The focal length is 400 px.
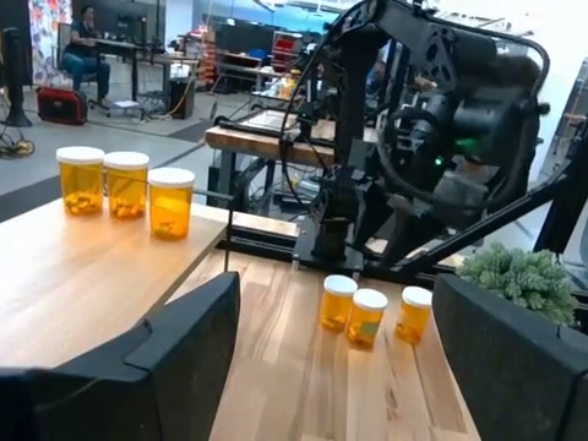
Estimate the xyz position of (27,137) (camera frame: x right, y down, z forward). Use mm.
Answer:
(-2556, -793, 3879)

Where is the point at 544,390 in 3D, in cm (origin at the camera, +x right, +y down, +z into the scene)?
(4.2, 2.8, 6.3)

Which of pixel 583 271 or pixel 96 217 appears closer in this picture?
pixel 96 217

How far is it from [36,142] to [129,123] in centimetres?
127.1

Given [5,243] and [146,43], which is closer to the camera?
[5,243]

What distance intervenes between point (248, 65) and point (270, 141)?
144.12 inches

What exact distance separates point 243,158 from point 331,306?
151.9 centimetres

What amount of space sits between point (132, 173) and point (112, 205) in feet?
0.145

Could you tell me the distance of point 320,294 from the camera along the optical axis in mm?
635

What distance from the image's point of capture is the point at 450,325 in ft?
0.311

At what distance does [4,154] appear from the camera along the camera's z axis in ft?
11.028

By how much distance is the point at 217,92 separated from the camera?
510.8 cm

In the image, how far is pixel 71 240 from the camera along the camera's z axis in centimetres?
39.0

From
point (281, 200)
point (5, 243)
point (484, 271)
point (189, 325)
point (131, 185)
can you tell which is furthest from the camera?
point (281, 200)

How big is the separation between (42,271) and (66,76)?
534.7cm

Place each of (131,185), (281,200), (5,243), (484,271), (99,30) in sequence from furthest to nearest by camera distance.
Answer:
(99,30) → (281,200) → (484,271) → (131,185) → (5,243)

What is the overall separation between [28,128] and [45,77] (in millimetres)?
878

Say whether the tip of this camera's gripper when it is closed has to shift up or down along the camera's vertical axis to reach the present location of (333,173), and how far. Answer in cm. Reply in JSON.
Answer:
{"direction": "up", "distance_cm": 9.6}

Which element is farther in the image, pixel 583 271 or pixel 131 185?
pixel 583 271

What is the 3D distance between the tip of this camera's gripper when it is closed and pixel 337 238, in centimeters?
59.5

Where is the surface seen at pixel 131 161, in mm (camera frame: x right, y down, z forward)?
(-178, -65, 442)

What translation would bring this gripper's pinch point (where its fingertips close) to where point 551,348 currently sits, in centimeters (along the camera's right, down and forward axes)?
(2.8, 0.1, -4.6)

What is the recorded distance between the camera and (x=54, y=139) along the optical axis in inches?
155.59

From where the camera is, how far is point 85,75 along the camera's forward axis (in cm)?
482.2

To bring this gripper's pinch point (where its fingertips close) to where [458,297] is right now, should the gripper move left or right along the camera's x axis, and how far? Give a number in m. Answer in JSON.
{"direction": "right", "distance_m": 0.024}

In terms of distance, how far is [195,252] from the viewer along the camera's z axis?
0.403 m

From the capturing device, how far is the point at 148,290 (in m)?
0.333
